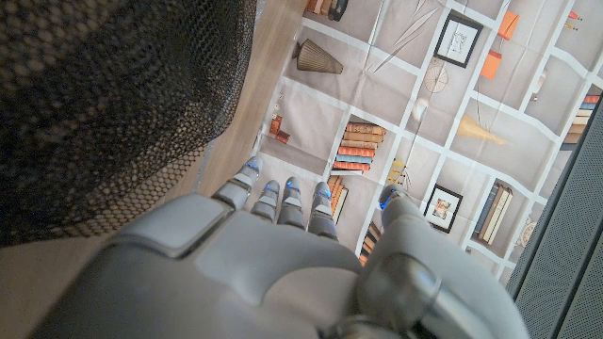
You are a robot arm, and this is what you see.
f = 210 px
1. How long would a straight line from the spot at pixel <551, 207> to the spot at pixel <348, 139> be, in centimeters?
140.3
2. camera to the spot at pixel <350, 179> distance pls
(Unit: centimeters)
58.4
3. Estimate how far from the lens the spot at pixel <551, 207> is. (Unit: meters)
1.161
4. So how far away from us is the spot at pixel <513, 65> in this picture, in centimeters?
56.6
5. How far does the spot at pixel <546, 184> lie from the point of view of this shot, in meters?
0.615
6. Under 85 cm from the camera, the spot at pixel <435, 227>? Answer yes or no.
Yes
